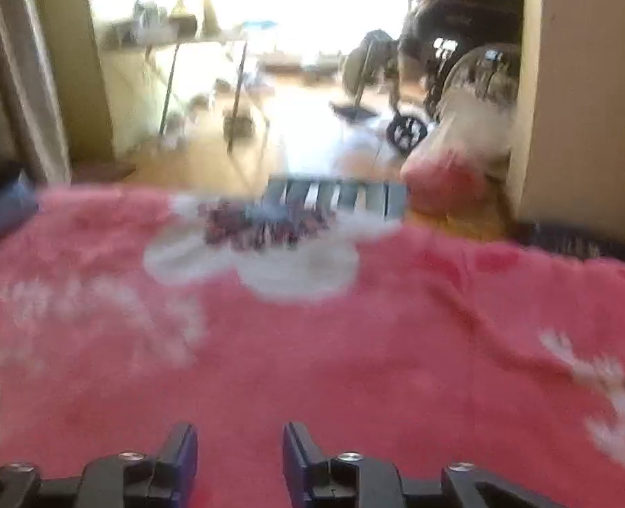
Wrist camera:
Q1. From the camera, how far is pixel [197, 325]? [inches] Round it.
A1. Around 14 inches.

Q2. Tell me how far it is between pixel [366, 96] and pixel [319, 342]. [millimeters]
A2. Around 1989 millimeters.

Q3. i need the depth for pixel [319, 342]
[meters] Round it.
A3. Around 0.35 meters.

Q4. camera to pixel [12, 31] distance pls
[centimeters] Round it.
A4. Around 136 centimeters.

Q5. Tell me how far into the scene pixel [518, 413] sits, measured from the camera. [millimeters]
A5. Around 297 millimeters.

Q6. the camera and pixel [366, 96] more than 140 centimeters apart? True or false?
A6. True.

